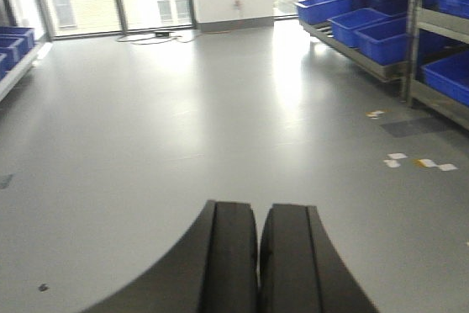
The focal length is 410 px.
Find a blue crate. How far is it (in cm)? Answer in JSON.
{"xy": [339, 22], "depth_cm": 299.2}
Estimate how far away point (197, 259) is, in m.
0.09
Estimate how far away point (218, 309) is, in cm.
8.1
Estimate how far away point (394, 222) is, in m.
1.53
